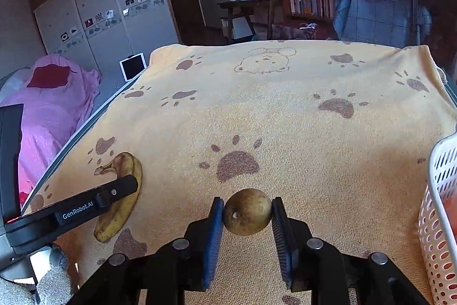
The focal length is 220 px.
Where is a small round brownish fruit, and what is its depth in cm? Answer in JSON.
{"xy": [247, 212], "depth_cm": 11.1}
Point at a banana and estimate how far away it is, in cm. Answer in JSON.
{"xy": [123, 211], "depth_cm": 18.6}
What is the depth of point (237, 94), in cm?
30.6
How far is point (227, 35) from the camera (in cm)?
306.2
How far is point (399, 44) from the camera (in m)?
0.827
